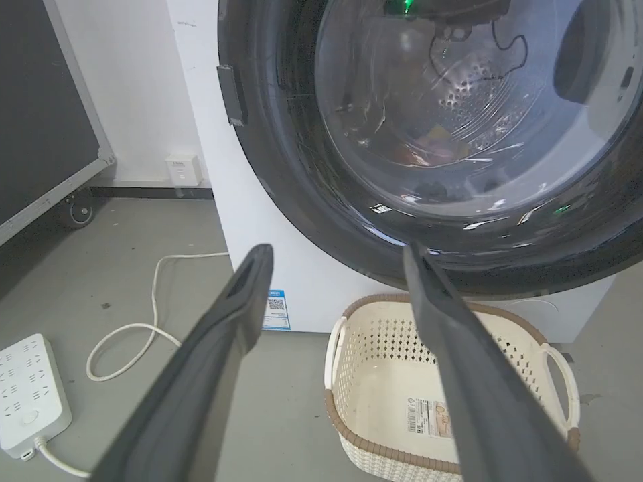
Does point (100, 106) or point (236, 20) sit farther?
point (100, 106)

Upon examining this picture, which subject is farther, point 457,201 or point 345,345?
point 345,345

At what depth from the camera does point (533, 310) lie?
53.5 centimetres

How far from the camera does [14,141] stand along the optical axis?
79.9cm

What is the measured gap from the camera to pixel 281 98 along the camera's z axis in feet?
1.209

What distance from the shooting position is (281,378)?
607mm

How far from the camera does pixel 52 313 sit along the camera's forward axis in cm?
79.4

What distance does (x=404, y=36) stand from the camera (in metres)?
0.359

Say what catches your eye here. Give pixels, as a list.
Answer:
- bulging clear glass window [472,113]

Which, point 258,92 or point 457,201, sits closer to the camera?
point 258,92

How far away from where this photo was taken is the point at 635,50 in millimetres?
289

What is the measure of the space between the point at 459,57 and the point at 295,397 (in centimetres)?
57.1

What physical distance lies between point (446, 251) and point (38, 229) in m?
1.254

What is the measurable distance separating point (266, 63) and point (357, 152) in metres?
0.154

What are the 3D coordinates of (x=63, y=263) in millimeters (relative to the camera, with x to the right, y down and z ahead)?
(-726, 63, 949)

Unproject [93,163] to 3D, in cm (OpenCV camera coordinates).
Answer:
(-71.9, -24.7, 105.4)

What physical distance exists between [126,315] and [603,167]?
0.913 m

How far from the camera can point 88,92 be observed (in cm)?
100.0
